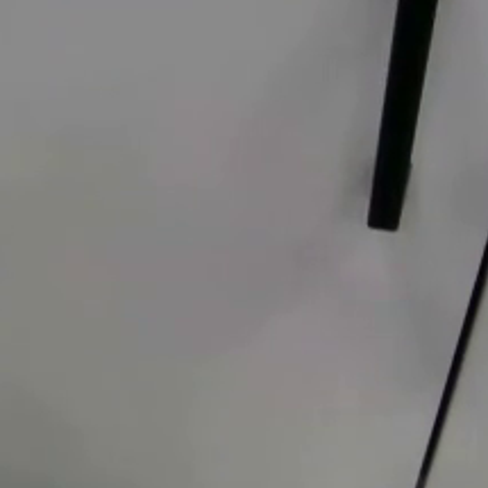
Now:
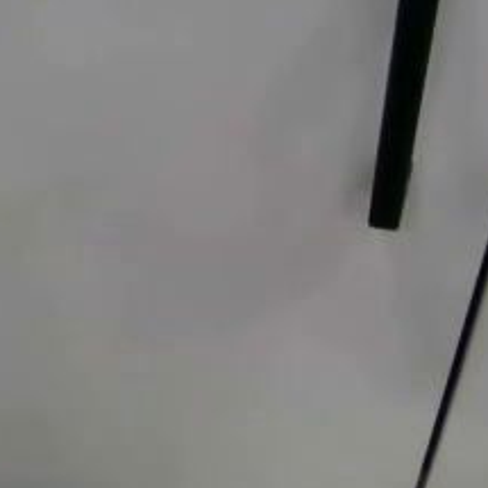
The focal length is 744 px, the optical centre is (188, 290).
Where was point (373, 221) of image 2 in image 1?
[372, 221]
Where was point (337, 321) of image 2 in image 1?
[335, 321]
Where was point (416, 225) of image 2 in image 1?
[415, 226]
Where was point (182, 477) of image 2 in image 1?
[181, 478]
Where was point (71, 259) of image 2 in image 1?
[71, 259]
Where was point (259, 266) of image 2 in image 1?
[258, 266]
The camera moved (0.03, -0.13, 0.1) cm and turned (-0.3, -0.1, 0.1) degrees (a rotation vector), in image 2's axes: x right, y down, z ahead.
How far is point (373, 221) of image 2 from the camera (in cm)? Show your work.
Same point in image 1: (372, 221)
Lens distortion: small
Without the rotation = (372, 221) rotated by (0.3, 0.1, -0.1) degrees = (373, 217)
Parallax in y = 217 − 221 = -4 px, too small to triangulate
Depth by eye ≈ 25.6 cm
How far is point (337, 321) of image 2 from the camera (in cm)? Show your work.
Same point in image 1: (335, 321)
Lens distortion: small
Without the rotation = (335, 321) rotated by (0.3, 0.1, -0.1) degrees = (336, 317)
Parallax in y = 317 − 321 = -4 px, too small to triangulate
Depth by eye ≈ 30.3 cm
